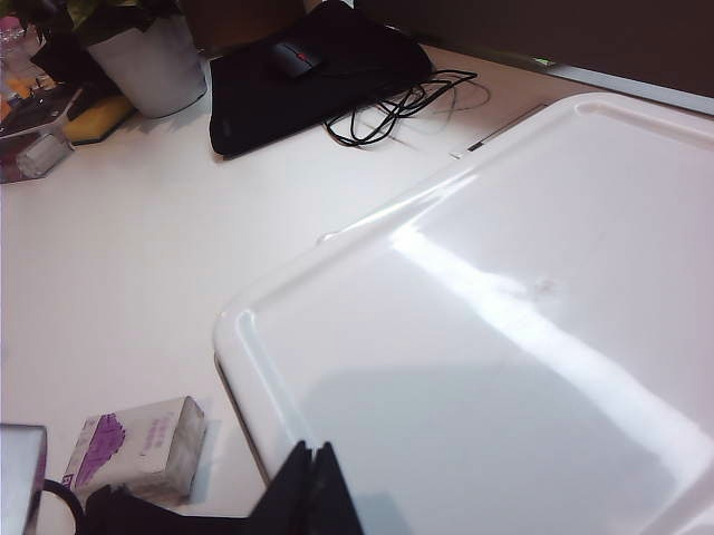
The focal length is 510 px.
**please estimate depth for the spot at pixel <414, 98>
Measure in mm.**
597

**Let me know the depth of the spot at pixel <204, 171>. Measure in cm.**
62.7

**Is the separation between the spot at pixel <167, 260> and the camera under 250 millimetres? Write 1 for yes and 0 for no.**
0

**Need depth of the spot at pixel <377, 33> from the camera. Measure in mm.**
723

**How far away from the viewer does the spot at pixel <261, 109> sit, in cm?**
65.3

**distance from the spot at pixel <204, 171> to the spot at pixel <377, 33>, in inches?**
12.5

